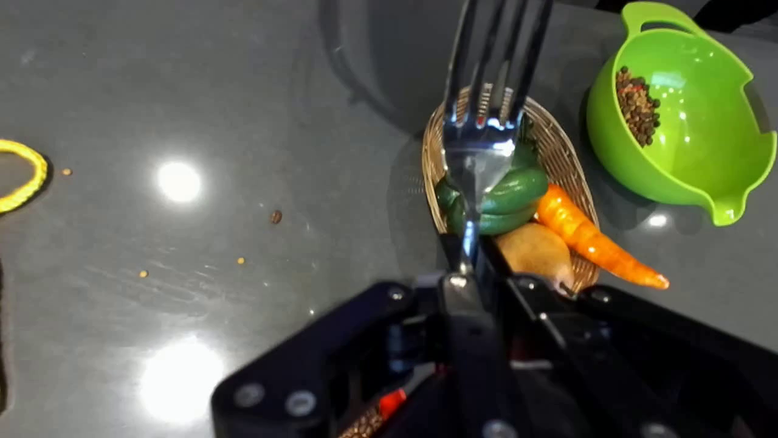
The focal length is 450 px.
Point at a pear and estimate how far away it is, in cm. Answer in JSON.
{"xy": [537, 253], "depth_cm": 37.0}
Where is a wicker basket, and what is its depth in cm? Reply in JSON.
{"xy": [568, 145], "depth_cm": 43.5}
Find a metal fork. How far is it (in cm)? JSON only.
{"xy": [476, 154], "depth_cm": 15.2}
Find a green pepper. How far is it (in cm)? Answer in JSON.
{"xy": [516, 197], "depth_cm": 37.6}
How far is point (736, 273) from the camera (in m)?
0.51
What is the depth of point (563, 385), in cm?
9.0
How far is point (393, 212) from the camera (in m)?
0.44
